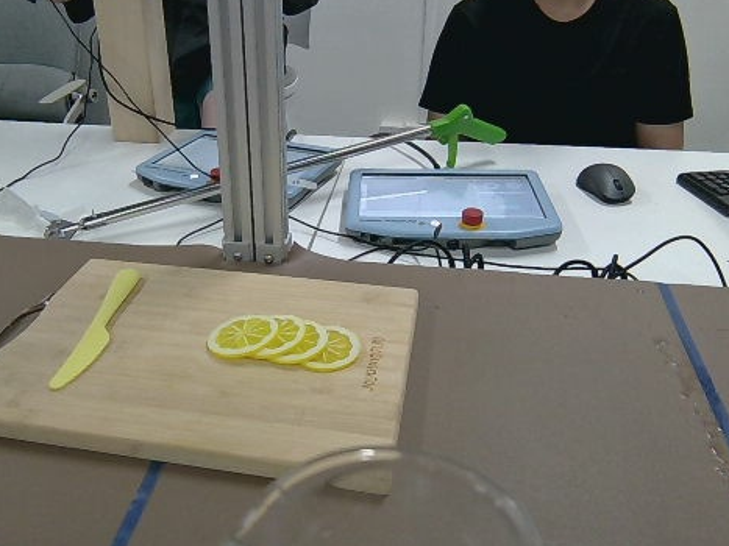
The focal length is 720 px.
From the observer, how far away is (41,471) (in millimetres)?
485

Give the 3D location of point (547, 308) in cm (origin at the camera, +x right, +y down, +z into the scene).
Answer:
(16.9, 3.2, 68.3)

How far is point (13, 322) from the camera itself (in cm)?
63.6

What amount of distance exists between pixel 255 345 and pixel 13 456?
0.19 m

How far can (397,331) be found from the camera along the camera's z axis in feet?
2.01

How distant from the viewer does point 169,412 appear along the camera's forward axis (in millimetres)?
516

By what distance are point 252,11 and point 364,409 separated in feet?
1.15

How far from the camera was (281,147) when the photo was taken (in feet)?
2.22

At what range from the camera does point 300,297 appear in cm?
65.5

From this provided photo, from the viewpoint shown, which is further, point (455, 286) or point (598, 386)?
point (455, 286)

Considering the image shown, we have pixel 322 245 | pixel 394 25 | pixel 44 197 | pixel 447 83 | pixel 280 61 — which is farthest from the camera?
pixel 394 25

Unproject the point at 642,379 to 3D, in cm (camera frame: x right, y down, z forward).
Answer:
(22.1, 8.5, 59.4)

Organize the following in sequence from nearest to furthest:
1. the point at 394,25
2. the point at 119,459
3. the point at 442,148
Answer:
the point at 119,459, the point at 442,148, the point at 394,25

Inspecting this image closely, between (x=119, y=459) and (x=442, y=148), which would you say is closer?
(x=119, y=459)

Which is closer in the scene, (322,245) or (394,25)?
(322,245)

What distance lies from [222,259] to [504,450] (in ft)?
1.16

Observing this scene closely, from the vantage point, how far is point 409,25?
2498 millimetres

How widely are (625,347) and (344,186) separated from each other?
2.110ft

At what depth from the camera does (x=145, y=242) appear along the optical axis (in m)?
0.99

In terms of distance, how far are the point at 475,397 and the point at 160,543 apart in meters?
0.26

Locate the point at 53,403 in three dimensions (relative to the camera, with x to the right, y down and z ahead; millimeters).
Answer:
(-228, 96, 519)

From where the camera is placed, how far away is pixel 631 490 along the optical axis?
1.609ft

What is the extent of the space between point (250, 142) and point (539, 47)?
91.3 cm
